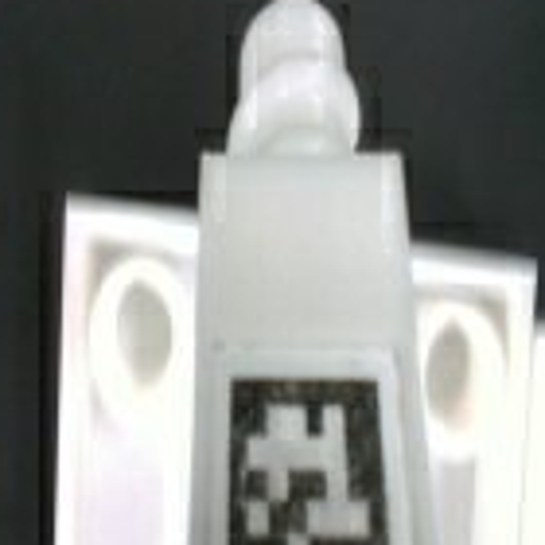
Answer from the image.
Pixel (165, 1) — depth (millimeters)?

Somewhere near 235 mm.

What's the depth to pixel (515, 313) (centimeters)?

Roughly 22.3 cm from the viewpoint.

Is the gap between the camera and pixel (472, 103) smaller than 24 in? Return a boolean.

true

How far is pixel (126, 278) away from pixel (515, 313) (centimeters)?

Roughly 14.2 cm in a straight line.

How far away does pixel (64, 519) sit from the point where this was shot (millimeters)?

The depth is 229 mm.

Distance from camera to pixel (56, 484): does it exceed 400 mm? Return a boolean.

false

